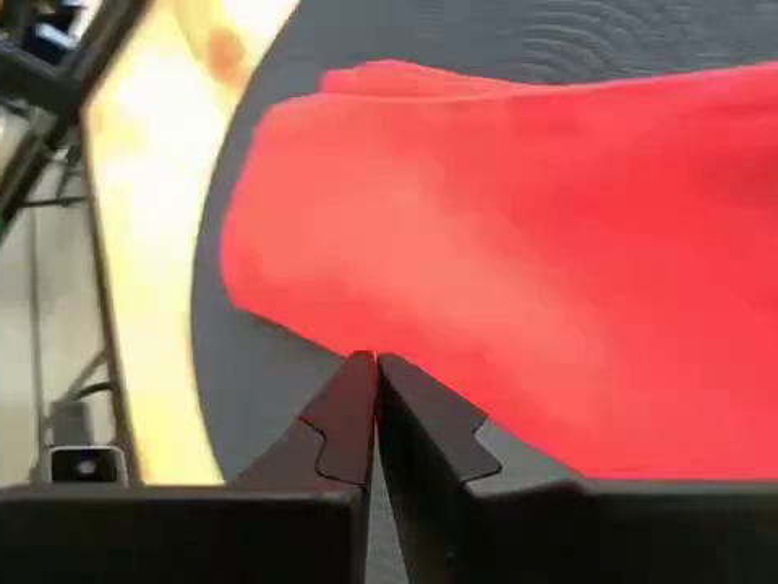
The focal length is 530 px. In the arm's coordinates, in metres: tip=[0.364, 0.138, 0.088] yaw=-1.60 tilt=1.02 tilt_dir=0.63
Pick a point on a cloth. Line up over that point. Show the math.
Cloth: at (572, 240)
Spot straight below the gripper: (558, 422)
Gap right in the picture ≈ 0.014 m
Gap up in the picture ≈ 0.057 m
Picture right, in the arm's axes = (cos(yaw), sin(yaw)) = (cos(-1.60), sin(-1.60)) = (-0.029, -1.000)
Picture up, in the arm's axes = (-sin(yaw), cos(yaw)) = (1.000, -0.029)
Move = gap right × picture right + gap up × picture up = 0.014 × (-0.029, -1.000) + 0.057 × (1.000, -0.029) = (0.057, -0.016) m
New position = tip + move = (0.364, 0.138) + (0.057, -0.016) = (0.421, 0.122) m
Length of the move = √(0.057² + (-0.016)²) = 0.059 m
Lined up to begin with (within 0.02 m)? 0.059 ≥ 0.02, so no
